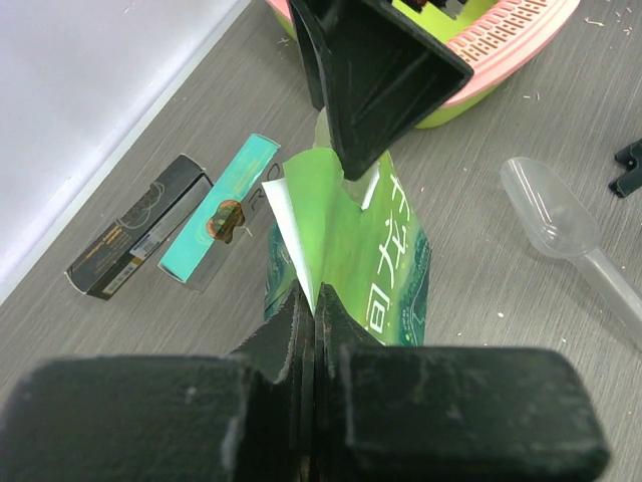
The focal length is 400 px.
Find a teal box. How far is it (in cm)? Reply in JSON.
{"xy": [202, 246], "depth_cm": 41.8}
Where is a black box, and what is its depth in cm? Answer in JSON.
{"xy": [110, 260], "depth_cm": 42.6}
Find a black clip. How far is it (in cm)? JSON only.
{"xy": [618, 185], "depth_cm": 42.6}
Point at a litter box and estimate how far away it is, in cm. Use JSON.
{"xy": [496, 35], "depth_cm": 41.7}
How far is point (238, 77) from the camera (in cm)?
56.1
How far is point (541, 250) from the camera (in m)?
0.399
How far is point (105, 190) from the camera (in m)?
0.518
